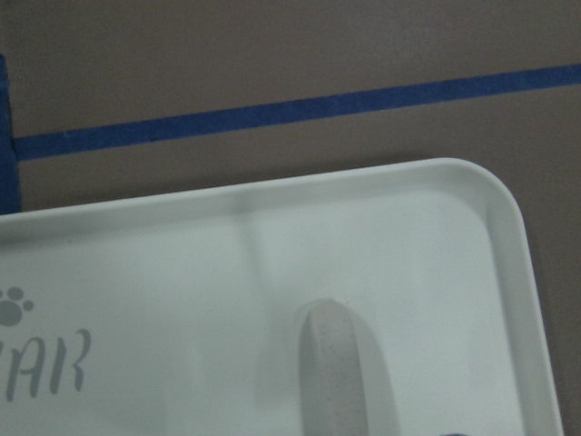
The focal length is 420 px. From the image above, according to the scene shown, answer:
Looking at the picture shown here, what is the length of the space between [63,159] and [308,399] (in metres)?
0.14

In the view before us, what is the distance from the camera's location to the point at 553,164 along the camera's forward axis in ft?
0.63

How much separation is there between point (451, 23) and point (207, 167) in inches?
5.08

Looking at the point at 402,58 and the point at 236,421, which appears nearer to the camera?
the point at 236,421

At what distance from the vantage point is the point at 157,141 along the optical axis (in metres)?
0.18

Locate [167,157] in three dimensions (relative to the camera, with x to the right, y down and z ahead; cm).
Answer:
(-5.1, -2.6, 17.6)

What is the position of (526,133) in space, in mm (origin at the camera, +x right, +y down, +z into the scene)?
(107, -40, 192)

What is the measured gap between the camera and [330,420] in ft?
0.56

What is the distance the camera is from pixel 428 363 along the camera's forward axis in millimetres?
179

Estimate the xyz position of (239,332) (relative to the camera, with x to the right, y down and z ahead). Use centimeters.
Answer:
(-2.1, 4.6, 17.2)

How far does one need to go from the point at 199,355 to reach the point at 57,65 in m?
0.13

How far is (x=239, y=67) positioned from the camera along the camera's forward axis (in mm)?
182

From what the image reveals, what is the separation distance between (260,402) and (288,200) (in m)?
0.08

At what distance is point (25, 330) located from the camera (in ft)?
0.54

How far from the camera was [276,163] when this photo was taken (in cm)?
18.0

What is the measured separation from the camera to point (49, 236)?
0.17 meters

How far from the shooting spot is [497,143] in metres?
0.19

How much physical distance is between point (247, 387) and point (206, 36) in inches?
5.83

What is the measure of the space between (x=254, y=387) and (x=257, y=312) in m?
0.03
